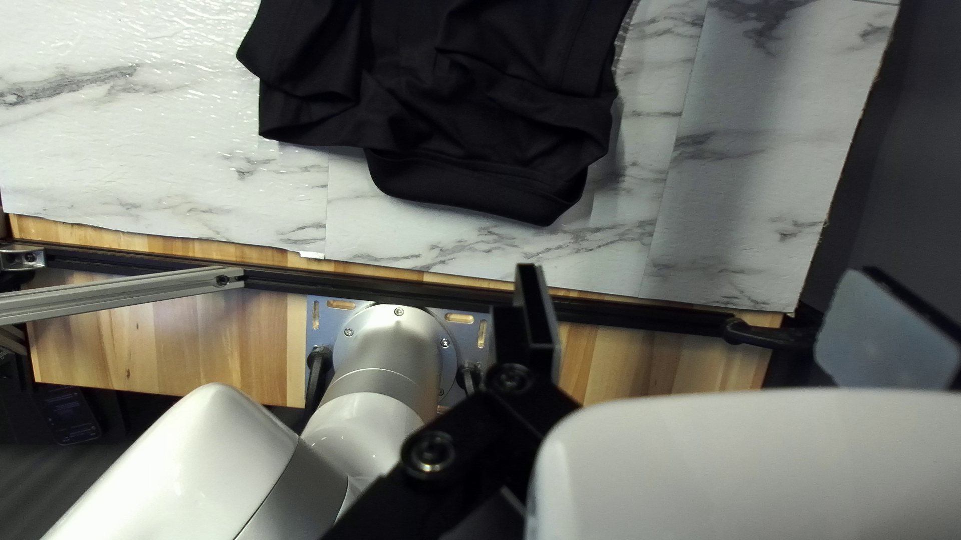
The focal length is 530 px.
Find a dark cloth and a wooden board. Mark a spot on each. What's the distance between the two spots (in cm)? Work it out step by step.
Dark cloth: at (455, 85), depth ≈ 44.0 cm
Wooden board: at (208, 338), depth ≈ 54.5 cm
Gap across the image ≈ 34.1 cm
Depth gap = 54.5 − 44.0 = 10.5 cm
Distance = √(gap across the image² + depth gap²) = √(34.1² + 10.5²) = 35.7 cm
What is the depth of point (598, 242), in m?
0.500
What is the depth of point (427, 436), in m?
0.096
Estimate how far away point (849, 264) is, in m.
0.515
